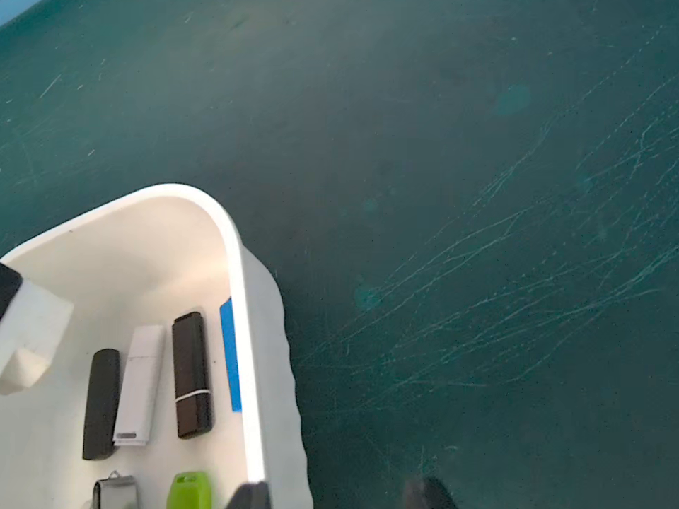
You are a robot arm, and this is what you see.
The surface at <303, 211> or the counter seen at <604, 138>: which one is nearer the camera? the counter seen at <604, 138>
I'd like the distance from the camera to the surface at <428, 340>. about 217mm
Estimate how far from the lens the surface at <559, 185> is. about 223mm
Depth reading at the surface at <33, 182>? about 361mm
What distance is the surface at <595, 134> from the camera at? about 226mm
